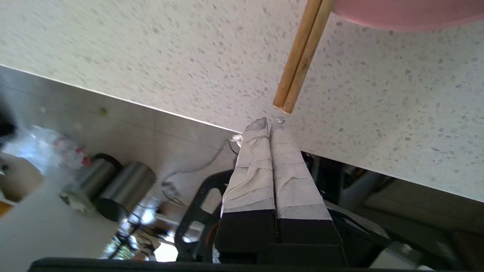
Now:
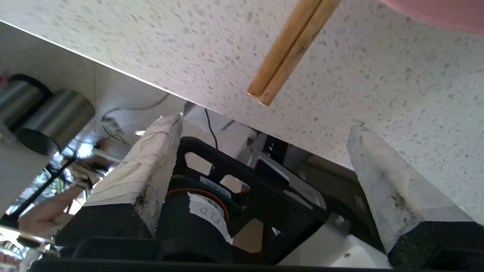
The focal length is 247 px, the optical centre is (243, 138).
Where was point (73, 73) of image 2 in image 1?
[138, 146]
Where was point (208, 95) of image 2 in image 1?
[248, 124]
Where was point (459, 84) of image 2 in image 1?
[460, 74]
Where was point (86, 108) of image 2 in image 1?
[149, 175]
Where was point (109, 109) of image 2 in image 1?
[168, 174]
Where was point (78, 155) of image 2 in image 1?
[142, 221]
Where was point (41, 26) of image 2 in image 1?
[131, 93]
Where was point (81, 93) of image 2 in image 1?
[144, 163]
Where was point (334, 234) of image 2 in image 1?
[401, 262]
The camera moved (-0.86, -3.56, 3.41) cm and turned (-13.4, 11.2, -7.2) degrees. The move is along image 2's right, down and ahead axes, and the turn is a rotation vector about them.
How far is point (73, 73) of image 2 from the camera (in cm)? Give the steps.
In image 1: (138, 146)
Lens distortion: small
With the camera's turn undone = (138, 146) rotated by (13.4, -11.2, 7.2) degrees = (74, 66)
Parallax in y = 66 − 73 = -7 px, too small to triangulate
Depth by eye ≈ 115.5 cm
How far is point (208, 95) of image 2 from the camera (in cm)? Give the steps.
In image 1: (248, 124)
Lens distortion: small
With the camera's turn undone = (248, 124) rotated by (13.4, -11.2, 7.2) degrees = (204, 61)
Parallax in y = 61 − 95 = -34 px
Pixels from centre = 61 − 138 = -77 px
Depth = (focal length × move down − pixels from centre × move ahead) ÷ parallax = (247 × (-3.56) − (-77) × 3.41) ÷ (-34) = (-879.32 − (-262.57)) ÷ (-34) = -616.75 ÷ (-34) = 18.1 cm
